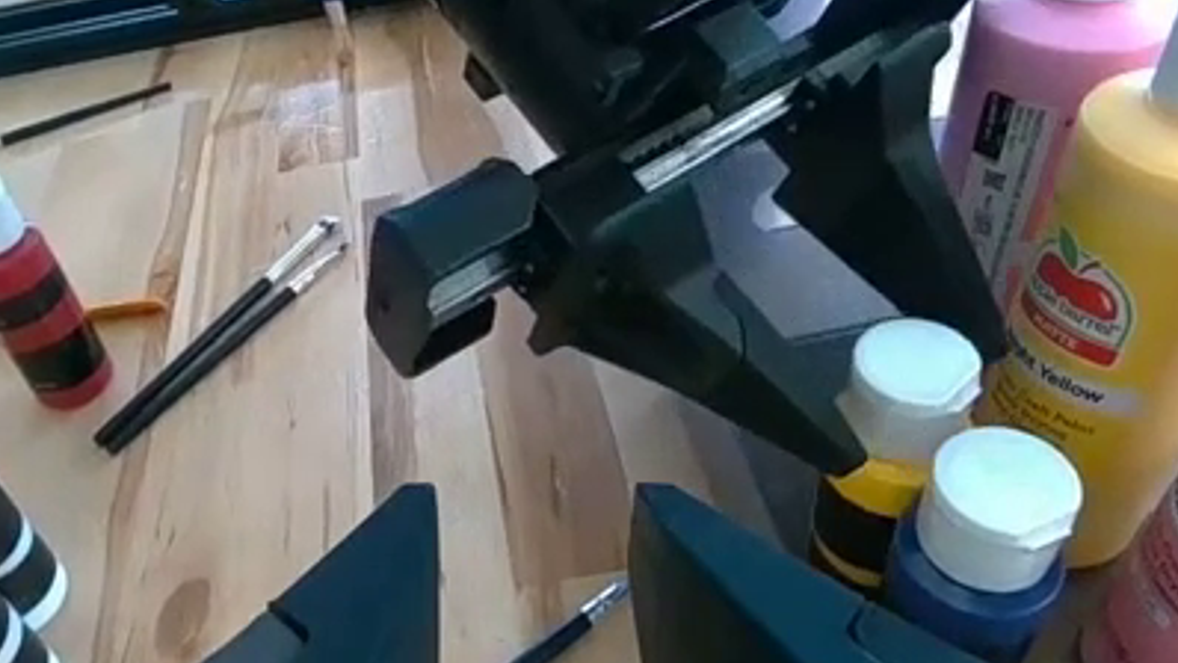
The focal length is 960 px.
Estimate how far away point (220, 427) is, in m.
0.371
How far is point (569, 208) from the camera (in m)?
0.194
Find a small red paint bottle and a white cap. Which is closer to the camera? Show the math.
Small red paint bottle: at (7, 264), depth ≈ 34.4 cm
White cap: at (1001, 504), depth ≈ 18.0 cm
Compare the depths: 18.0 < 34.4
Closer: white cap
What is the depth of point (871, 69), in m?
0.216
